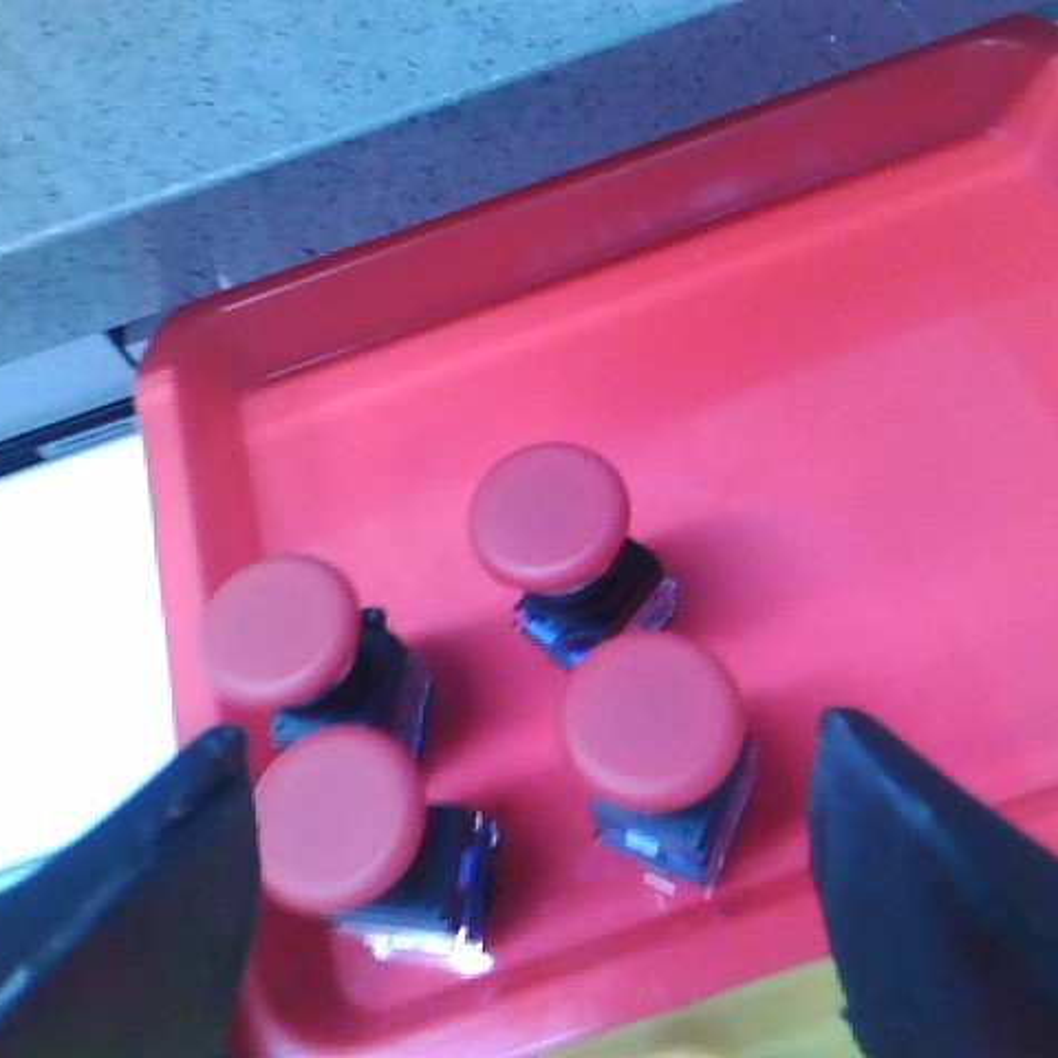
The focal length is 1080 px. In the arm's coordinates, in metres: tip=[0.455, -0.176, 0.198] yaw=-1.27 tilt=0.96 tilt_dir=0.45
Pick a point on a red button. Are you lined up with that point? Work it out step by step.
Red button: pixel (342, 810)
Spot straight below the gripper: (698, 1023)
Gap right in the image ~ -0.063 m
Gap up in the image ~ 0.034 m
Image right, in the arm's axes = (cos(yaw), sin(yaw)) = (cos(-1.27), sin(-1.27)) = (0.296, -0.955)
Image up, in the arm's axes = (-sin(yaw), cos(yaw)) = (0.955, 0.296)
Move = gap right * image right + gap up * image up = -0.063 * (0.296, -0.955) + 0.034 * (0.955, 0.296) = (0.014, 0.070) m
New position = tip + move = (0.455, -0.176) + (0.014, 0.070) = (0.469, -0.106) m
Length of the move = sqrt(0.014**2 + 0.070**2) = 0.071 m
Lined up (within 0.02 m)? 0.071 >= 0.02, so no
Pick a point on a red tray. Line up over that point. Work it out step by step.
Red tray: pixel (891, 331)
Spot straight below the gripper: (698, 1023)
Gap right in the image ~ 0.078 m
Gap up in the image ~ 0.199 m
Image right, in the arm's axes = (cos(yaw), sin(yaw)) = (cos(-1.27), sin(-1.27)) = (0.296, -0.955)
Image up, in the arm's axes = (-sin(yaw), cos(yaw)) = (0.955, 0.296)
Move = gap right * image right + gap up * image up = 0.078 * (0.296, -0.955) + 0.199 * (0.955, 0.296) = (0.213, -0.016) m
New position = tip + move = (0.455, -0.176) + (0.213, -0.016) = (0.668, -0.192) m
Length of the move = sqrt(0.213**2 + (-0.016)**2) = 0.214 m
Lined up before the move (within 0.02 m)? 0.214 >= 0.02, so no
